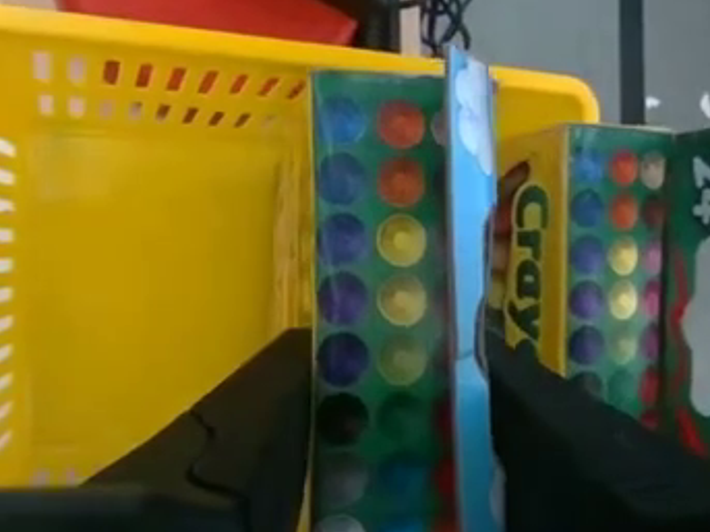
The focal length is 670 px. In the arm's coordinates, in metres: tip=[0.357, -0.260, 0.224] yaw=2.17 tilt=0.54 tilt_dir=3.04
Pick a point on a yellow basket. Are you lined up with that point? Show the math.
Yellow basket: at (94, 280)
Spot straight below the gripper: (399, 353)
Gap right in the image ≈ -0.045 m
Gap up in the image ≈ 0.010 m
Image right, in the arm's axes = (cos(yaw), sin(yaw)) = (cos(2.17), sin(2.17)) = (-0.564, 0.826)
Image up, in the arm's axes = (-sin(yaw), cos(yaw)) = (-0.826, -0.564)
Move = gap right * image right + gap up * image up = -0.045 * (-0.564, 0.826) + 0.010 * (-0.826, -0.564) = (0.017, -0.043) m
Target = tip + move = (0.357, -0.260) + (0.017, -0.043) = (0.374, -0.303) m
Length of the move = sqrt(0.017^2 + (-0.043)^2) = 0.046 m
Lined up (within 0.02 m)? 0.046 >= 0.02, so no
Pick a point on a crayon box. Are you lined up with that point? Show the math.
Crayon box: at (381, 237)
Spot straight below the gripper: (399, 353)
Gap right in the image ≈ -0.010 m
Gap up in the image ≈ 0.018 m
Image right, in the arm's axes = (cos(yaw), sin(yaw)) = (cos(2.17), sin(2.17)) = (-0.564, 0.826)
Image up, in the arm's axes = (-sin(yaw), cos(yaw)) = (-0.826, -0.564)
Move = gap right * image right + gap up * image up = -0.010 * (-0.564, 0.826) + 0.018 * (-0.826, -0.564) = (-0.009, -0.018) m
Target = tip + move = (0.357, -0.260) + (-0.009, -0.018) = (0.348, -0.278) m
Length of the move = sqrt((-0.009)^2 + (-0.018)^2) = 0.02012 m
Lined up (within 0.02 m)? 0.02012 >= 0.02, so no
